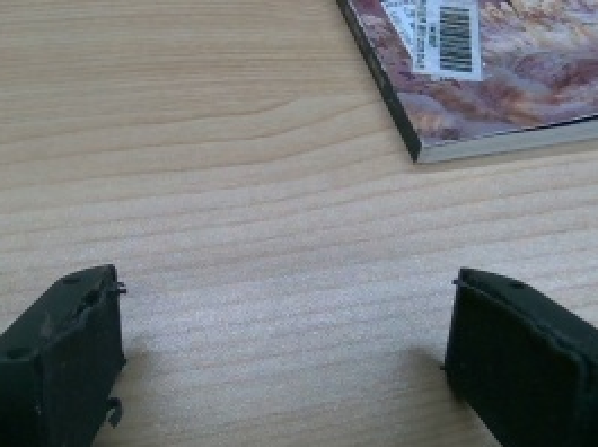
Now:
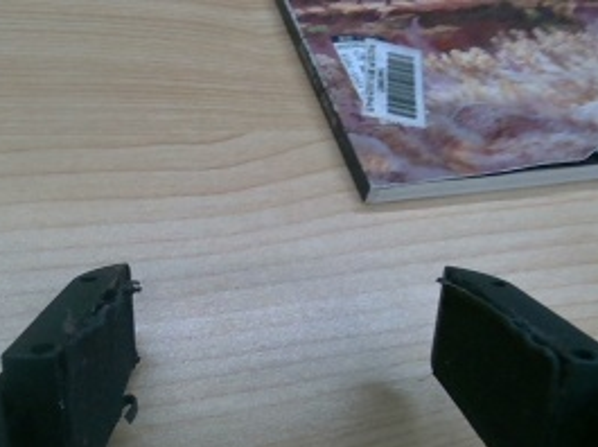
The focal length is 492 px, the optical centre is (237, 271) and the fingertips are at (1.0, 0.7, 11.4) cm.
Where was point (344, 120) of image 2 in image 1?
[392, 80]
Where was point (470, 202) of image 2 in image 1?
[534, 156]
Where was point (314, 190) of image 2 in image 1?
[363, 153]
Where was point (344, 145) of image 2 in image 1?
[393, 105]
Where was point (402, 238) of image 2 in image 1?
[458, 197]
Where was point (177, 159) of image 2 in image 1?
[221, 130]
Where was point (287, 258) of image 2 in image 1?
[334, 222]
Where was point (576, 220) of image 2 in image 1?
out of view
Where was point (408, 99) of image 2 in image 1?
[463, 53]
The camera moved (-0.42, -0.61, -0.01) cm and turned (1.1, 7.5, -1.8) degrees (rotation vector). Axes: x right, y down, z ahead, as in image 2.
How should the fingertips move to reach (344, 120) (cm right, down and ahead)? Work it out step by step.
Same point in image 1: (392, 80)
Lens distortion: small
With the camera's turn undone = (392, 80) rotated by (-1.1, -7.5, 1.8) degrees = (328, 100)
Shift in y = 100 - 120 = -20 px
Pixels from centre = 100 - 271 = -171 px
Depth = (focal length * move down - pixels from centre * move ahead) / shift = (492 * (-0.61) - (-171) * (-0.01)) / (-20) = (-300.12 - 1.71) / (-20) = -301.83 / (-20) = 15.1 cm
Right of the camera = (x - centre x) * depth / focal length = (344 - 237) * 15.1 / 492 = 3.3 cm
Down from the camera = (y - centre y) * depth / focal length = (120 - 271) * 15.1 / 492 = -4.6 cm
Offset = (right, down, depth) - fingertips = (3.3, -4.6, 15.1) - (1.0, 0.7, 11.4) = (2.3, -5.3, 3.7) cm
Between the fingers? no
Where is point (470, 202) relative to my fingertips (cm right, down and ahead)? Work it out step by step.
Same point in image 1: (534, 156)
Lens distortion: small
With the camera's turn undone = (534, 156) rotated by (-1.1, -7.5, 1.8) degrees = (454, 181)
Shift in y = 181 - 202 = -21 px
Pixels from centre = 181 - 271 = -90 px
Depth = (focal length * move down - pixels from centre * move ahead) / shift = (492 * (-0.61) - (-90) * (-0.01)) / (-21) = (-300.12 - 0.9) / (-21) = -301.02 / (-21) = 14.3 cm
Right of the camera = (x - centre x) * depth / focal length = (470 - 237) * 14.3 / 492 = 6.8 cm
Down from the camera = (y - centre y) * depth / focal length = (202 - 271) * 14.3 / 492 = -2.0 cm
Offset = (right, down, depth) - fingertips = (6.8, -2.0, 14.3) - (1.0, 0.7, 11.4) = (5.8, -2.7, 2.9) cm
Between the fingers? no
